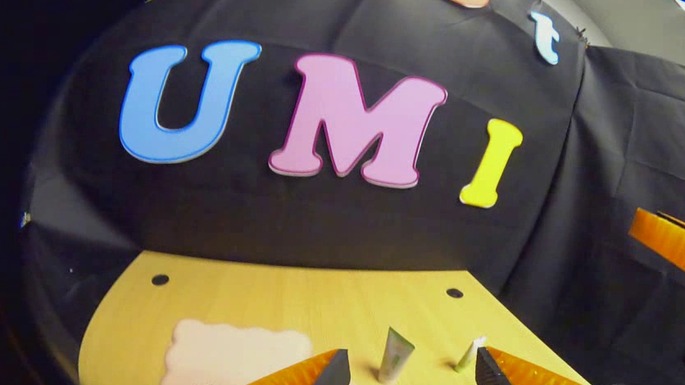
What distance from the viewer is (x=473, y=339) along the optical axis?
0.449 metres

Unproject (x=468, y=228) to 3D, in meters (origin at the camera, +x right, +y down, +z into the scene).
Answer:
(0.381, 0.119, 0.724)

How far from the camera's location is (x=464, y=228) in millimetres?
723

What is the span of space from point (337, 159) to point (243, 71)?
331 millimetres

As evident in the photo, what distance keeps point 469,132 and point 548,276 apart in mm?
682

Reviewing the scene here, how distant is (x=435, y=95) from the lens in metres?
0.564

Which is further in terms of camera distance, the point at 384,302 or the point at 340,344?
the point at 384,302

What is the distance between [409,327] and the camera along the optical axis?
1.639 ft

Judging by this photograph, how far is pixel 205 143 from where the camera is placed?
534 mm

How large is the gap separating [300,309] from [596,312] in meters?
0.965

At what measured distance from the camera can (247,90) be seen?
20.45 inches

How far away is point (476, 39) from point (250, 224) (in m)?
0.806

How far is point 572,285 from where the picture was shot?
0.606 m

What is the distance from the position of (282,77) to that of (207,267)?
1.883ft

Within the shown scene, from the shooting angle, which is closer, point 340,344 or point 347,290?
point 340,344

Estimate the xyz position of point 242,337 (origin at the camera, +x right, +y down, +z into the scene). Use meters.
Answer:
(-0.221, 0.305, 0.422)

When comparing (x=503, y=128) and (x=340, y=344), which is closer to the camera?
(x=340, y=344)

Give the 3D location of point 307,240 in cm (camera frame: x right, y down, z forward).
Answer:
(-9.5, 14.0, 68.3)

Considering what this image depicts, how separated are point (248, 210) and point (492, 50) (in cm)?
80.0

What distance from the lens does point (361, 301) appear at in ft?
1.936

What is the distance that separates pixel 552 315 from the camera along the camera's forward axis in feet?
2.092
